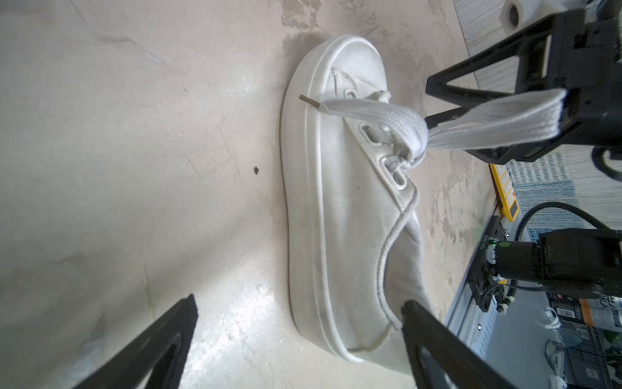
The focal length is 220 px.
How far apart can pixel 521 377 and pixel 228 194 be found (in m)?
0.66

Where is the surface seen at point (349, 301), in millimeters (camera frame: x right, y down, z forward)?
(31, 66, 135)

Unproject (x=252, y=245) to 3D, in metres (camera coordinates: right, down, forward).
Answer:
(-0.034, 0.040, 0.161)

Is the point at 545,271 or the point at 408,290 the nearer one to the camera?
the point at 408,290

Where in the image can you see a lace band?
(505, 117)

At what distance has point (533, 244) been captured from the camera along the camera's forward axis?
356 millimetres

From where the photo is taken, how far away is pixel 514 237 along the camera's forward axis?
50.9 centimetres

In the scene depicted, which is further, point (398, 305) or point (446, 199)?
point (446, 199)

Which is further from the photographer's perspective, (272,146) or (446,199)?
(446,199)

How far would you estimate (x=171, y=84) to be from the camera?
0.14 metres

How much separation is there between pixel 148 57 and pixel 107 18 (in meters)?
0.03

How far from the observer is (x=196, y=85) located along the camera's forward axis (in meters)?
0.15

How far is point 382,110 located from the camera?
0.14 meters

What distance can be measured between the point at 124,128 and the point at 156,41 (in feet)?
0.20

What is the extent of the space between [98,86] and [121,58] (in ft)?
0.07

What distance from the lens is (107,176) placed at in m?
0.12

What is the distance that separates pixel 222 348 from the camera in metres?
0.14

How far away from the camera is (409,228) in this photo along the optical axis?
0.14 m
